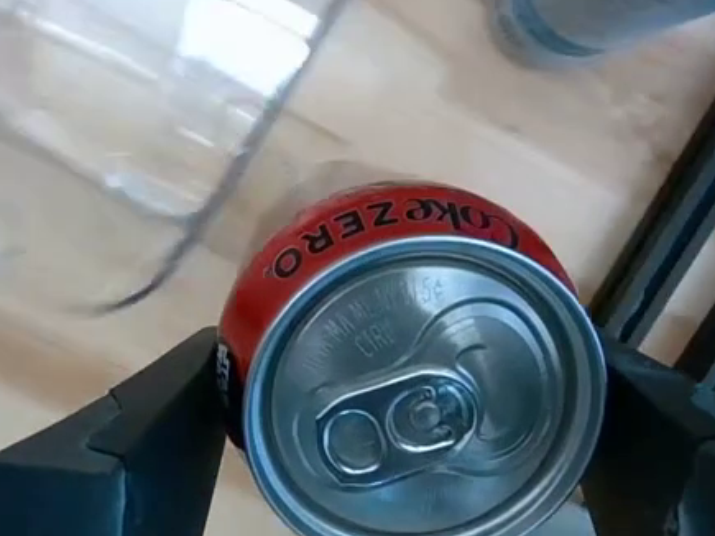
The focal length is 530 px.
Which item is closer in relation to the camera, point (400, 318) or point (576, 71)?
point (400, 318)

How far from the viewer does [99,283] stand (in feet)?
0.822

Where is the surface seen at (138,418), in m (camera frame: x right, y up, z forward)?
(-0.028, -0.019, 0.066)

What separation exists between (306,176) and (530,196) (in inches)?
4.06

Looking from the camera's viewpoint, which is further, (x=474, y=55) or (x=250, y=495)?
(x=250, y=495)

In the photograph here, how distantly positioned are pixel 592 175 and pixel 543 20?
8.0 cm

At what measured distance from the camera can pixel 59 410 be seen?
10.35 inches

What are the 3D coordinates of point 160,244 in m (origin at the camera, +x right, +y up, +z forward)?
(-0.094, 0.011, 0.248)

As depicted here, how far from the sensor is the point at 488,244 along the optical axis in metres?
0.079

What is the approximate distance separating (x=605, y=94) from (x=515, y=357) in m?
0.201

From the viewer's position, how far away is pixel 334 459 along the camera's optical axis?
85 millimetres

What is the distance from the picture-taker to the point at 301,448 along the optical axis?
0.274 ft

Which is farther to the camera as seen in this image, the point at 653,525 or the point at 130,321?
the point at 130,321

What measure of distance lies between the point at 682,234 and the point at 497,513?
0.682 feet

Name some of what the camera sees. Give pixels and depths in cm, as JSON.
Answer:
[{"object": "red can", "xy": [423, 380], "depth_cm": 8.3}]

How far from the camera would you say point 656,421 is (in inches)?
2.86

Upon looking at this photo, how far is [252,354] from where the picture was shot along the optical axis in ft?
0.264

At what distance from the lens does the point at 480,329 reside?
84 mm
